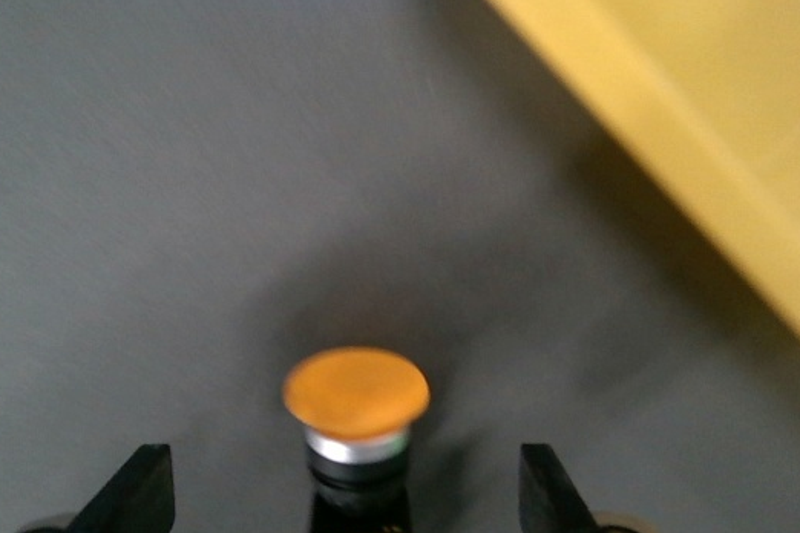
Operator: To tow the yellow tray at (695, 9) closer to the centre of the photo, which side of it should the rope be tied to, left or right?
Robot: Left
Operator: Sliding the yellow tray at (695, 9) straight sideways out of the frame, which way is the shorter trip, left or right?
Robot: Right
